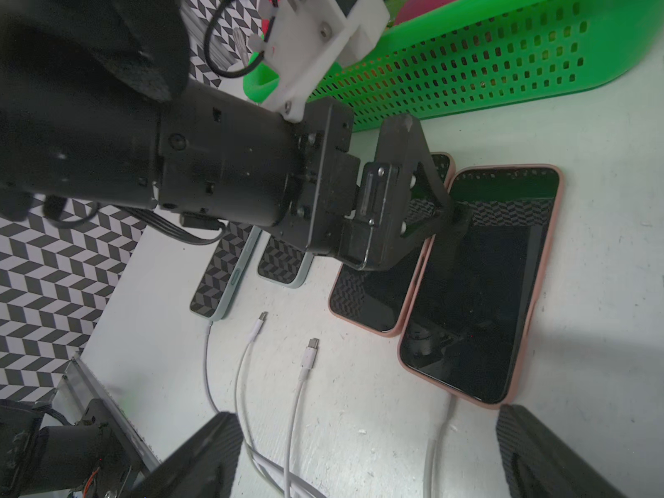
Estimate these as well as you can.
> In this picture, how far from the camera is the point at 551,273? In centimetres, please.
I'd say 16.2 centimetres.
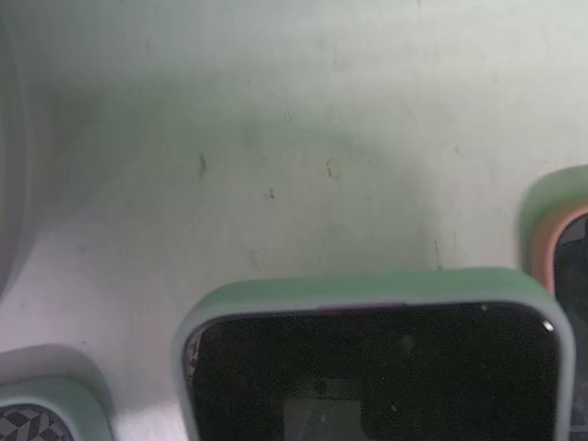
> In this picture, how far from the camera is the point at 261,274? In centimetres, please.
I'd say 11.6 centimetres.
